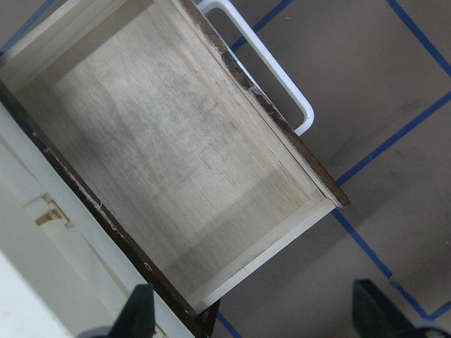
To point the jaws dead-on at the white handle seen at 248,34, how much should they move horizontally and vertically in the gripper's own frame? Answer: Go 0.9 centimeters right and 17.8 centimeters up.
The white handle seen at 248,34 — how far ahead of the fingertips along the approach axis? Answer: 18.7 centimeters along the approach axis.
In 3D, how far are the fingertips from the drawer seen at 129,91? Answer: My estimate: 28.0 centimeters.
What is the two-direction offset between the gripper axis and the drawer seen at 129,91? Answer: Move 12.2 centimeters left and 12.6 centimeters up.
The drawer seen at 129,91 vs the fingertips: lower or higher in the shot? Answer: The drawer seen at 129,91 is higher in the shot.
